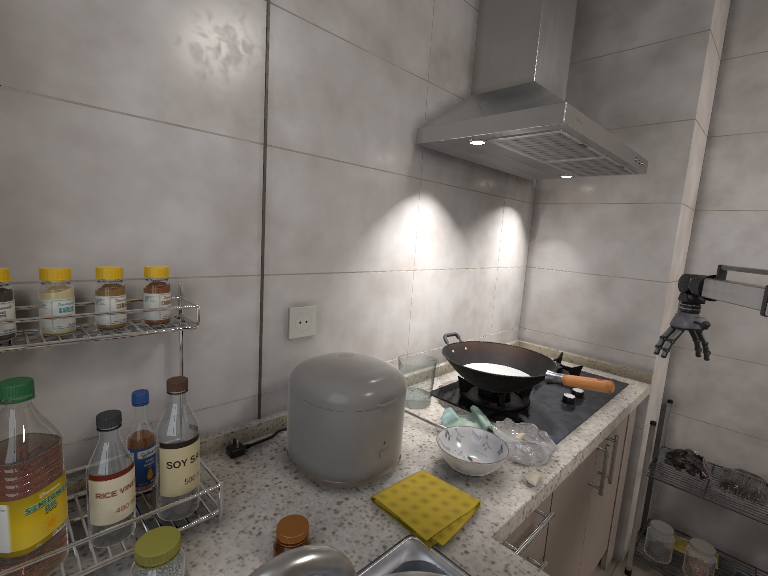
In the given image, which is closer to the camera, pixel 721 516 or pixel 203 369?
pixel 203 369

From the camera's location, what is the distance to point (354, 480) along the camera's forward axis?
809mm

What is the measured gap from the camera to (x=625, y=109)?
5.202ft

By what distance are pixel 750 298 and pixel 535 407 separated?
2.087ft

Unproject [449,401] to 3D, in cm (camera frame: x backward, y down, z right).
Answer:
(-125.5, 36.1, 20.8)

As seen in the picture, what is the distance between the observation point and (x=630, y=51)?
1563 mm

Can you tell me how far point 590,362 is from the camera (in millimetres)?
1714

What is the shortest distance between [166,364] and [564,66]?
153.1 cm

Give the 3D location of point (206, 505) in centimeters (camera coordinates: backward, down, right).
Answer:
(-73.7, 40.6, -33.1)

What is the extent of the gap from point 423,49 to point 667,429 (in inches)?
73.90

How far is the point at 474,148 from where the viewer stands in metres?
1.249

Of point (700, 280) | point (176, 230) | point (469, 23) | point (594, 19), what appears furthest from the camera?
point (594, 19)

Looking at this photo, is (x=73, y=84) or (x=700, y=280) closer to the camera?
(x=73, y=84)

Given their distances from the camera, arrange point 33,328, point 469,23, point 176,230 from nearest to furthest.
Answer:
point 33,328, point 176,230, point 469,23

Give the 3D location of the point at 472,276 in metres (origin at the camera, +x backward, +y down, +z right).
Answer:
(-1.590, -0.046, 0.356)

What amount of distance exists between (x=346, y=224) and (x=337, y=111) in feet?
0.957

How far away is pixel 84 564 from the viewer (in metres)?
0.596

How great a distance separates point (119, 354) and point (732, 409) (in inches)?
85.60

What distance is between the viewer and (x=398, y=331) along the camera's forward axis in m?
1.320

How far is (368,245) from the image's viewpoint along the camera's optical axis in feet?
3.837

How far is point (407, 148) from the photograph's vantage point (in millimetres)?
1226

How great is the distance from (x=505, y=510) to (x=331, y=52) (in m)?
1.112

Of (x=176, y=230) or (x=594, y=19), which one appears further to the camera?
(x=594, y=19)
